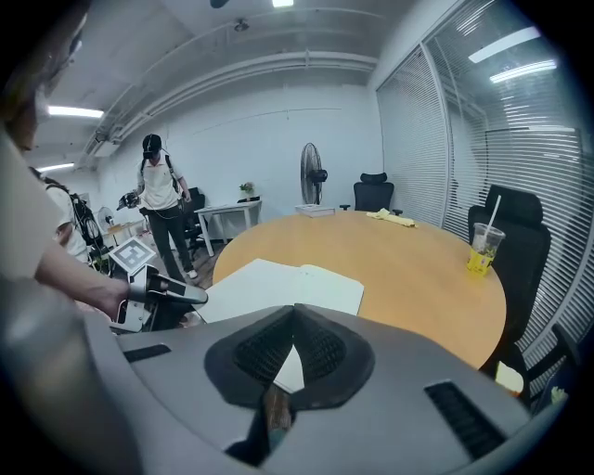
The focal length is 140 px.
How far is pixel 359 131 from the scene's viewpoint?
171.5 cm

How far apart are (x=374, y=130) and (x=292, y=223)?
2.143 meters

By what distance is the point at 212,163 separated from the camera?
2.043 metres

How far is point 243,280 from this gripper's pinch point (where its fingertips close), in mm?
219

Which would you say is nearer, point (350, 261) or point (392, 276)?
point (392, 276)

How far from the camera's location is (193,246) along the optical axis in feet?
6.876

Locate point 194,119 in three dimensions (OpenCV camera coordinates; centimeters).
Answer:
(-183.4, -208.6, 175.3)

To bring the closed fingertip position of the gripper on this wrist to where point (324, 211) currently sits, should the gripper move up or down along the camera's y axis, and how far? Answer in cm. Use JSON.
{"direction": "up", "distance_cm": 19.6}

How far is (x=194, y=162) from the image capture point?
2034mm

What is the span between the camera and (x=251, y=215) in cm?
232.8

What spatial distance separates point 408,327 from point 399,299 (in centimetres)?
6.3

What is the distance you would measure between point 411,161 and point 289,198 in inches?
67.45

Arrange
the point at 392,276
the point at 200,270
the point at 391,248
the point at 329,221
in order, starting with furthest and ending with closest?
the point at 200,270 > the point at 329,221 > the point at 391,248 > the point at 392,276

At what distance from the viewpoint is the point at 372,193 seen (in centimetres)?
160.0

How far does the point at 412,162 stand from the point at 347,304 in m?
1.695

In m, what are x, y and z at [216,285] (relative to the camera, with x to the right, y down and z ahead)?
(-0.173, 0.112, 0.272)

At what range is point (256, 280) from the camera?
0.946 feet

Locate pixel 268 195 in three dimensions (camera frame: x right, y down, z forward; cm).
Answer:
(-43.9, -63.2, 219.6)

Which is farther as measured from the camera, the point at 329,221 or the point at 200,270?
the point at 200,270

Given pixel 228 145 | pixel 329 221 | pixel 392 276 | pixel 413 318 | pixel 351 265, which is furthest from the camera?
pixel 228 145

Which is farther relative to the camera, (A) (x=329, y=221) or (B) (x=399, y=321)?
(A) (x=329, y=221)

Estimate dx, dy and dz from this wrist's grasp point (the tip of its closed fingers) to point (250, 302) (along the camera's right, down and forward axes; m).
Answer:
(-0.073, 0.068, 0.118)

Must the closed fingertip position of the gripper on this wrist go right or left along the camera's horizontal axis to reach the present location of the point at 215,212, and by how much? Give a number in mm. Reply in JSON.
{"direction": "left", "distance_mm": 1110}

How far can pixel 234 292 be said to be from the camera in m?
0.250

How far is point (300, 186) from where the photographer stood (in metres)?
2.109

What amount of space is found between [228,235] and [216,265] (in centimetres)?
238.4

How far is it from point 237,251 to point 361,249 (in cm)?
39.9
